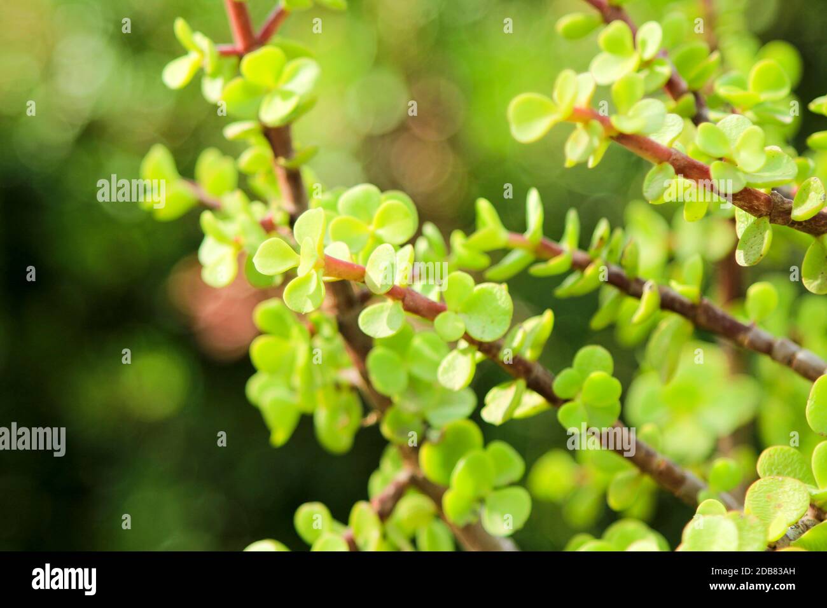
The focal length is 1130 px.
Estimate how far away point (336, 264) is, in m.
0.219
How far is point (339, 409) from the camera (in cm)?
28.8
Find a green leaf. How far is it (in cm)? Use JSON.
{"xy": [449, 450], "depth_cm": 26.3}
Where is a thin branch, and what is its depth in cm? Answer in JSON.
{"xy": [492, 351], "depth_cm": 23.9}
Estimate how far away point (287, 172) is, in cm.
27.2
